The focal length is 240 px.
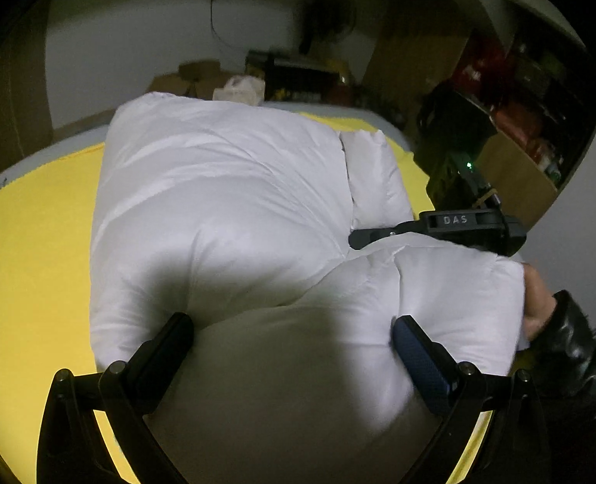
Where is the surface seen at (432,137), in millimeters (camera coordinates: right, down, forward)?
(328, -254, 480)

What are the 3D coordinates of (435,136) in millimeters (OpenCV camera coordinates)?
(334, -257, 470)

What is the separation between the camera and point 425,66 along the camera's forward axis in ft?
4.503

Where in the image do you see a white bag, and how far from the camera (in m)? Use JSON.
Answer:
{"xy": [241, 89], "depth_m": 0.446}

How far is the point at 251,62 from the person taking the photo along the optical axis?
122.2 cm

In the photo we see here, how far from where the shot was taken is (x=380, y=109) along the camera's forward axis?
164.9cm

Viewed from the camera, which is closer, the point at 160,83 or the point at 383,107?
the point at 160,83

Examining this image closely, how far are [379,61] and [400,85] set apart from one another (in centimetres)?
34.8

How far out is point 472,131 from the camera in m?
0.393

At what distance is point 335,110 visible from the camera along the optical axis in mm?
651

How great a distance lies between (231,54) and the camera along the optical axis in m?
1.183

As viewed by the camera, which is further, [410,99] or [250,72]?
[410,99]

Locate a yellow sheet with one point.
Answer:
(31, 251)

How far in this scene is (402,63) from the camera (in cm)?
152.2

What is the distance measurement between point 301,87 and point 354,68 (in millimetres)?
938

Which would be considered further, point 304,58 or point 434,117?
point 304,58

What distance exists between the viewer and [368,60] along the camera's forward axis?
67.84 inches

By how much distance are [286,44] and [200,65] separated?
26.85 inches

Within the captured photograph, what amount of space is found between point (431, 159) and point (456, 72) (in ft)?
4.977
